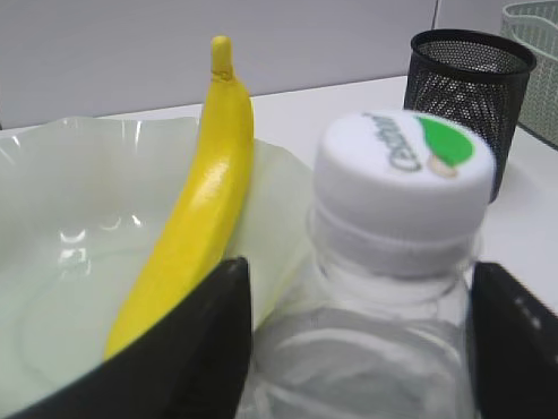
- Given the wrist camera frame, should the end effector be moved up or down to point directly at the cap?
[1] up [2] down
- 1
- hmm, the banana... left of my hand or right?
[1] left [2] right
- 1
- Exercise: find the lateral displacement from the fingertips to the cap. No need to be exact.
- 1 centimetre to the right
